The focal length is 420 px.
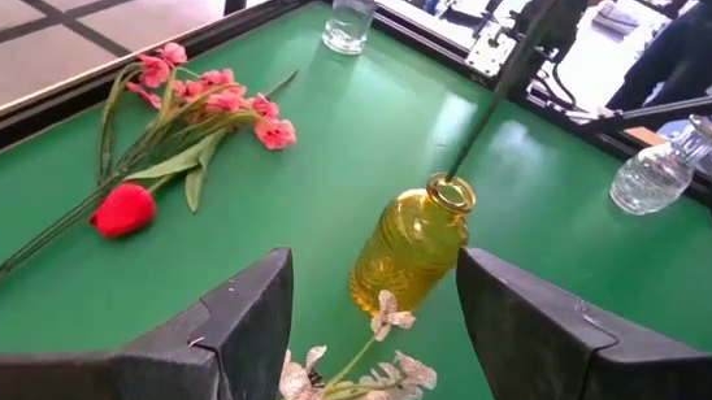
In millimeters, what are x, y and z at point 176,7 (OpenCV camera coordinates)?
(-944, -1014, 2141)

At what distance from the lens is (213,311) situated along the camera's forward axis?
0.07 metres

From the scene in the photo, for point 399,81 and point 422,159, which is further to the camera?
point 399,81

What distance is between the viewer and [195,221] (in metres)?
0.35

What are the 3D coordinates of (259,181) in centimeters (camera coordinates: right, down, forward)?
(-9.3, -1.8, 40.2)

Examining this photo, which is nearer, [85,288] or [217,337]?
[217,337]

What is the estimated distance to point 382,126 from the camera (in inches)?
20.92

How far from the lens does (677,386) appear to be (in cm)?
4.6

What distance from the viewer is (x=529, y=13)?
62.5cm

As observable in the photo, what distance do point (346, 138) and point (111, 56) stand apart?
1687 mm

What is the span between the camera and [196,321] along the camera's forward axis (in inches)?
2.57

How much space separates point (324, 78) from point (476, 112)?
23.5 cm

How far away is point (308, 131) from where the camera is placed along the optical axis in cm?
47.5

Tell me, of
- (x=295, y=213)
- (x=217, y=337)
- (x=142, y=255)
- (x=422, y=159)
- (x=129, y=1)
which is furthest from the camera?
(x=129, y=1)

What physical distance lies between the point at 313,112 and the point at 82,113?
0.24 meters

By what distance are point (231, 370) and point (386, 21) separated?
0.74m

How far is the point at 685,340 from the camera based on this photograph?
451 millimetres

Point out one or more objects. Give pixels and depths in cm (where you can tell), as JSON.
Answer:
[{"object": "red bud", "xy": [125, 211], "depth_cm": 30.9}, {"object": "yellow glass vase", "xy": [411, 250]}, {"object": "clear glass", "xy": [350, 21]}, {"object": "ribbed clear vase", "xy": [658, 170]}]
